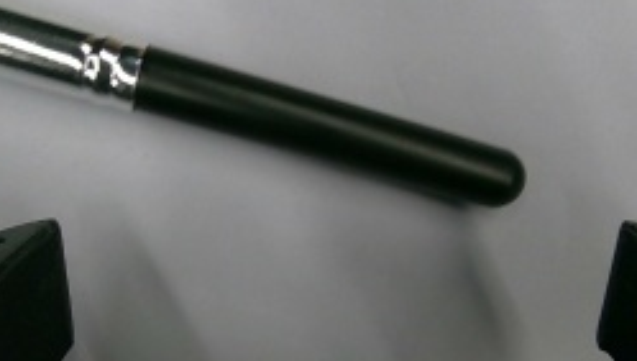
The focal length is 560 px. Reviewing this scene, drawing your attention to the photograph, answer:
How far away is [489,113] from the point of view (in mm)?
117

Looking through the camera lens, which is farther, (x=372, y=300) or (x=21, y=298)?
(x=372, y=300)

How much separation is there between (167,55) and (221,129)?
16mm

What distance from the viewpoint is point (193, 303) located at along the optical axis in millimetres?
106

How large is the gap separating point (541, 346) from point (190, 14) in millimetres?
99

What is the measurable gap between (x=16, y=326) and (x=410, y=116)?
8.0cm

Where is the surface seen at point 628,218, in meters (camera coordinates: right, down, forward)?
(0.066, 0.008, 0.122)

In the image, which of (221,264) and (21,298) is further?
(221,264)

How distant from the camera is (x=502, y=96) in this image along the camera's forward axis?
4.64 inches

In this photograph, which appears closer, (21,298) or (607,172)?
(21,298)

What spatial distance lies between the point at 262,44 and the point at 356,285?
51 mm

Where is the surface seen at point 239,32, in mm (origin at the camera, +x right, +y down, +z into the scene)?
(-16, -29, 109)

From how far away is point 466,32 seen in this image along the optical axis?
0.383 feet

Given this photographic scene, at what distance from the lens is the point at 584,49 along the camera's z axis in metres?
0.121

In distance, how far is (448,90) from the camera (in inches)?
4.56

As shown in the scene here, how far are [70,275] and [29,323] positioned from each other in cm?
3.0

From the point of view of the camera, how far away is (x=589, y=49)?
0.121m

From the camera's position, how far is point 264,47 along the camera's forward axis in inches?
4.31

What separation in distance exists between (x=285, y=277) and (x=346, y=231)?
0.015 meters

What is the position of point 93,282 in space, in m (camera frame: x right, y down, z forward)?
(-0.043, 0.020, 0.103)

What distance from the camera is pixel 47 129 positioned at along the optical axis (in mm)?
102
